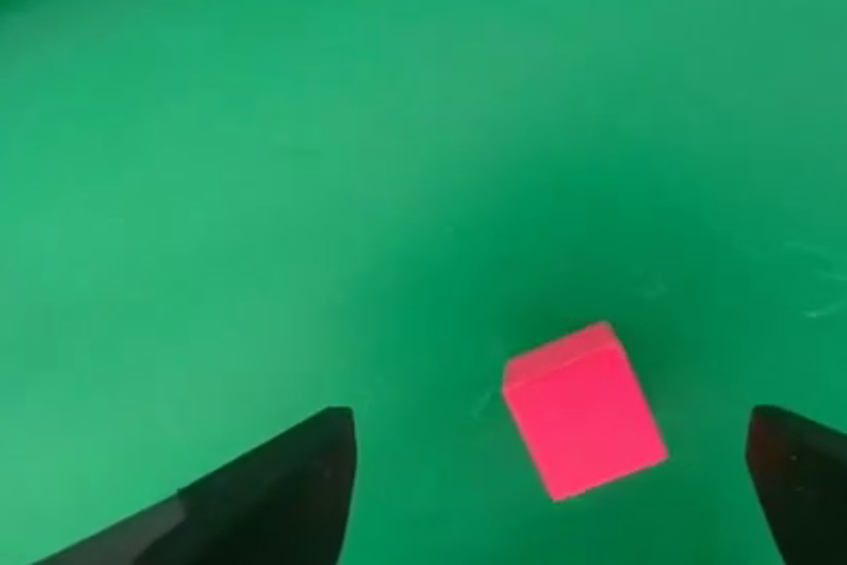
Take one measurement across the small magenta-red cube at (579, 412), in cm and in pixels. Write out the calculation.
True size ≈ 3.0 cm
Endpoints: (522, 438), (639, 387)
Size in the image = √((639 - 522)² + (438 - 387)²) = 128 px
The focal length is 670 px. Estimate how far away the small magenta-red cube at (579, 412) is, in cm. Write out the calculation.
Distance = focal length · true size / size in the image = 670 · 3.0 / 128 = 15.7 cm
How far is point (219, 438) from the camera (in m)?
0.207
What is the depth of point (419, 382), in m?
0.194
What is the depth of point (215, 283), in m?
0.199
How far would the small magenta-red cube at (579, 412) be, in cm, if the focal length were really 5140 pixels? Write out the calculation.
Distance = focal length · true size / size in the image = 5140 · 3.0 / 128 = 120.5 cm
